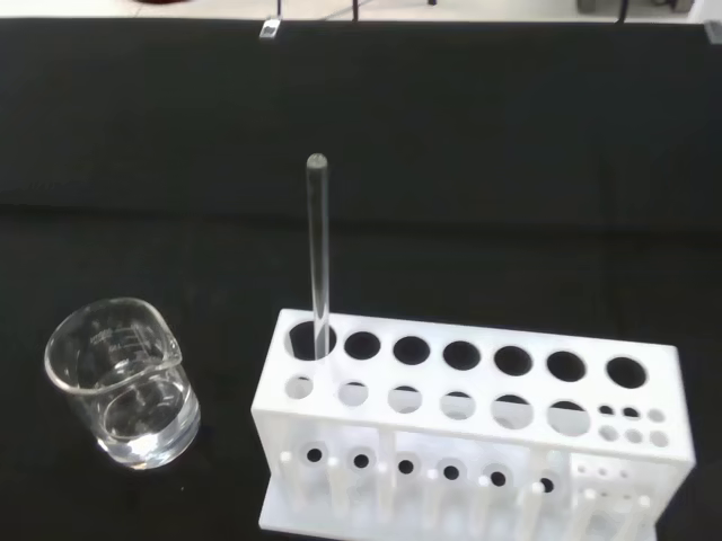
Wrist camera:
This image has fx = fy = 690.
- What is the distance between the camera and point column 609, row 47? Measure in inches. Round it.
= 29
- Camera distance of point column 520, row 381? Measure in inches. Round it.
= 15
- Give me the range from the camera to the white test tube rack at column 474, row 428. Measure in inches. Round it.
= 14
